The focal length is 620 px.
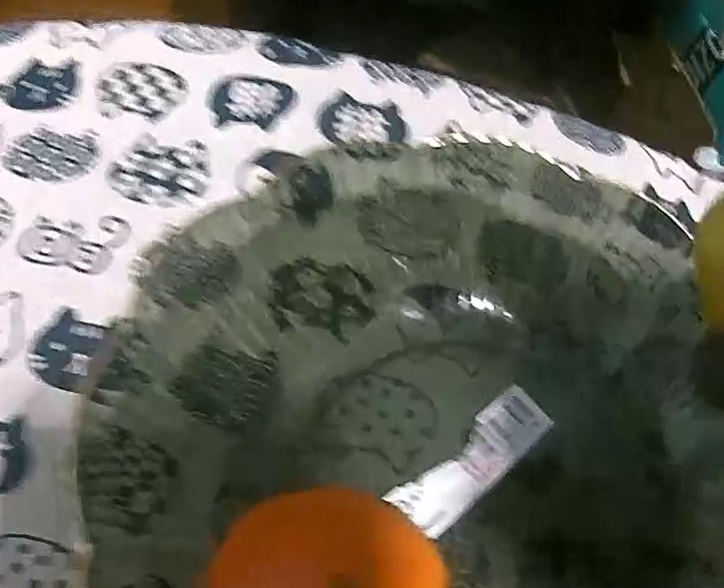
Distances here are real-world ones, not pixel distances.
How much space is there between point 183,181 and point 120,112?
0.172 ft

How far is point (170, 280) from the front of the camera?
20.7cm

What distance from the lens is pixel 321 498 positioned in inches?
5.72

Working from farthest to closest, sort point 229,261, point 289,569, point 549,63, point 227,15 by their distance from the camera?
1. point 549,63
2. point 227,15
3. point 229,261
4. point 289,569

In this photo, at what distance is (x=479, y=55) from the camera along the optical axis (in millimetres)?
738

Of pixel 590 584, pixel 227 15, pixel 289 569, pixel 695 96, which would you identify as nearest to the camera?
pixel 289 569

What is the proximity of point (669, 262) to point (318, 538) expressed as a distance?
6.68 inches

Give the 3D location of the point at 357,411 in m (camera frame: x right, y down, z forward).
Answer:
(-0.002, 0.041, 0.209)

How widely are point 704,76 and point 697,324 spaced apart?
1.249 feet

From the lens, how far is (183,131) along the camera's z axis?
0.26 m

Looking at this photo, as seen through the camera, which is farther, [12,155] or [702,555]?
[12,155]

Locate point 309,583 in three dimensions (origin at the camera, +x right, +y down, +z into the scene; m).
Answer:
(-0.011, 0.064, 0.125)

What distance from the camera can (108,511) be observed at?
15.1 cm

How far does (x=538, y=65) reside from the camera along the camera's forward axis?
2.304 ft

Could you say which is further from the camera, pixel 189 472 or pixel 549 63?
pixel 549 63

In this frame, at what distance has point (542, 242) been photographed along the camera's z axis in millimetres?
252

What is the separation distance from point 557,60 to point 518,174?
1.733 feet

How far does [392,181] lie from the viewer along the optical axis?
0.25 meters

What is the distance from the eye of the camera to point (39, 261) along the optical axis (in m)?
0.22

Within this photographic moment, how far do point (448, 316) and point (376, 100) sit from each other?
107 mm

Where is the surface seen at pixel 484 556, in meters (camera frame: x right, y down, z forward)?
(0.042, 0.084, 0.185)

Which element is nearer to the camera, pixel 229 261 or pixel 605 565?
pixel 605 565
